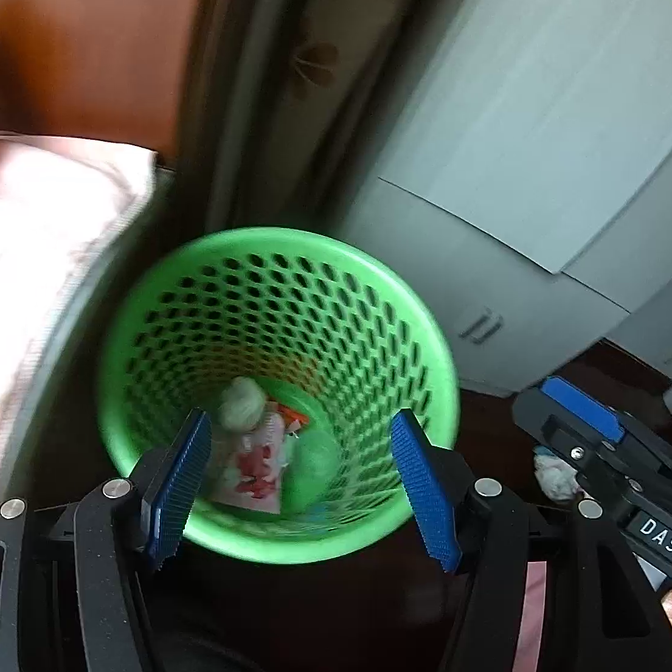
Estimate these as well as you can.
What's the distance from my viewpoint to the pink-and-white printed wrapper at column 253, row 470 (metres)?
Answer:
0.403 metres.
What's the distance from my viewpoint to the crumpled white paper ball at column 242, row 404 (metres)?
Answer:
0.399 metres.
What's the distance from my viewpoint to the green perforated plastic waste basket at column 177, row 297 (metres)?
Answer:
0.318 metres.
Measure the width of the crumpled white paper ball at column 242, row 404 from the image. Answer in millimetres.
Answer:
50 millimetres.
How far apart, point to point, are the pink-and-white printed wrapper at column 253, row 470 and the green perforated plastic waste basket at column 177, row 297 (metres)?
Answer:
0.216 metres.
